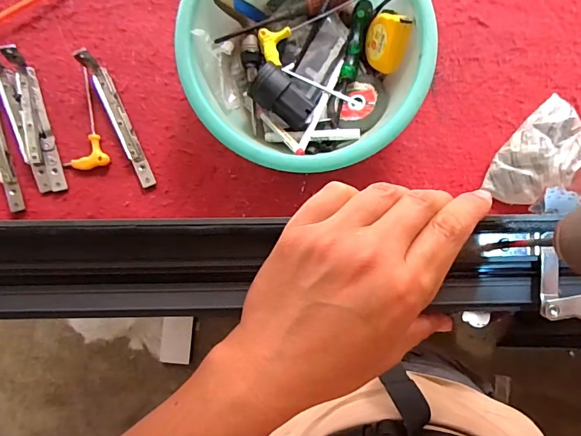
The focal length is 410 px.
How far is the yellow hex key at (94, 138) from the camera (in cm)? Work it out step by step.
Edges: (86, 69), (68, 168)
Real size ≈ 14.9 cm
Size in the image = sqrt((86 - 68)^2 + (168 - 69)^2) = 101 px
Distance from the camera = focal length * real size / size in the image = 410 * 14.9 / 101 = 60.5 cm
